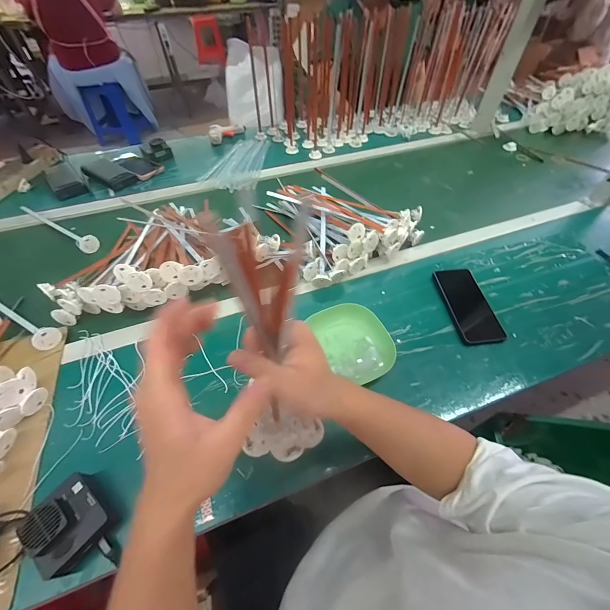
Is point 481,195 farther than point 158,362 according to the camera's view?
Yes

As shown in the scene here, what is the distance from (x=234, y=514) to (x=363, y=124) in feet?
3.708

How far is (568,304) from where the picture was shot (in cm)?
57.1

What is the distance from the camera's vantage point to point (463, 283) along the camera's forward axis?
57.5 centimetres

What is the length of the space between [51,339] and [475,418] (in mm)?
1337

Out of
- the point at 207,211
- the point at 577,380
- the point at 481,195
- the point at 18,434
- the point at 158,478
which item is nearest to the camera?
the point at 158,478

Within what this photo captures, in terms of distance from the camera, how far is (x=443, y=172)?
34.28 inches

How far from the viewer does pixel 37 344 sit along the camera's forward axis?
47.7 cm

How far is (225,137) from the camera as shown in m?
1.011

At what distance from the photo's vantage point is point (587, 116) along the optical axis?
1063 millimetres

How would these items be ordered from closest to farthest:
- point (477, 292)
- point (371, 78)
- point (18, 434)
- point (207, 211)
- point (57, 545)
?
point (57, 545)
point (18, 434)
point (477, 292)
point (207, 211)
point (371, 78)

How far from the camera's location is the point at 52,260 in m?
0.641

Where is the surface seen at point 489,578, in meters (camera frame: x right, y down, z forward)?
(0.129, 0.191, 0.205)

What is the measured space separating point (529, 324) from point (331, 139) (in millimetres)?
800

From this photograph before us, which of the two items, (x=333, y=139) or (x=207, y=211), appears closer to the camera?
(x=207, y=211)

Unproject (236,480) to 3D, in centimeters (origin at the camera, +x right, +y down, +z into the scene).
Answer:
(-9.1, 23.4, 39.2)

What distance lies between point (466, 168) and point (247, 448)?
0.975 meters

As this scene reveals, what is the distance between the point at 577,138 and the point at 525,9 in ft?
1.638

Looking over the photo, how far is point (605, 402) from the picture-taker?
127.9 centimetres

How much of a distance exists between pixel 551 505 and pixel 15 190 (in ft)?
4.024

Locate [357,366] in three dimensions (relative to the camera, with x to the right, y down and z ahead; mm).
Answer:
(86, 101, 482)

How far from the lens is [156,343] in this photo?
0.654ft

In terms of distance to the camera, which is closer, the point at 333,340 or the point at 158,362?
the point at 158,362
